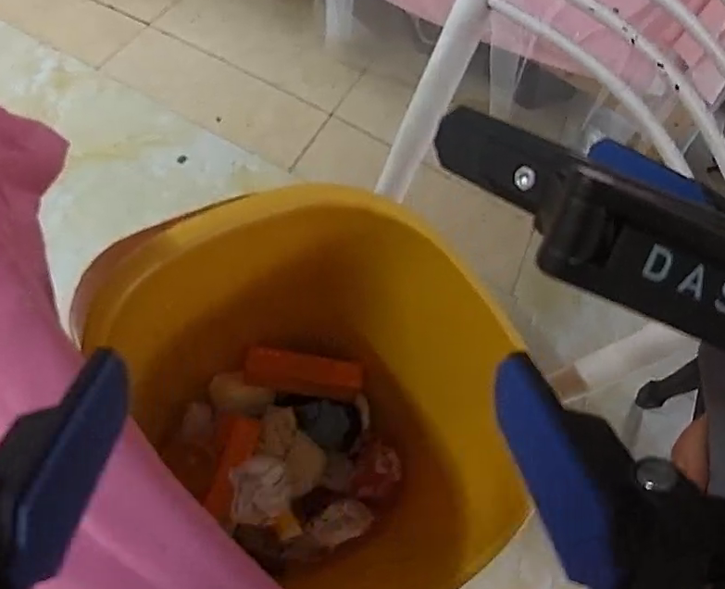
Q1. Compute the depth of the yellow bin at x=303, y=283 in camera coordinates. (in cm) Reply in plain English.
A1. Looks like 39.1 cm.

Q2. Find the depth of the spot at x=436, y=385. (in cm) Reply in plain English.
A2. Close to 39.4 cm.

Q3. Which is closest to the camera between the spot at x=526, y=42 and the spot at x=218, y=43? Reply in plain English.
A3. That's the spot at x=526, y=42.

Q4. Is the spot at x=284, y=273 or is the spot at x=237, y=49 the farther one from the camera? Reply in plain English.
A4. That's the spot at x=237, y=49.

Q5. How far is the spot at x=541, y=198 from the yellow bin at x=303, y=283 in cm? Reply in plain English.
A5. Just about 27.5 cm.

Q6. What's the distance to the spot at x=541, y=198 from the camera position in cm? Reply in plain English.
A6. It's roughly 12.9 cm from the lens.

Q7. I'd like the distance from the camera to the spot at x=628, y=194. (in cm) Reply in plain English.
A7. About 9.9 cm.

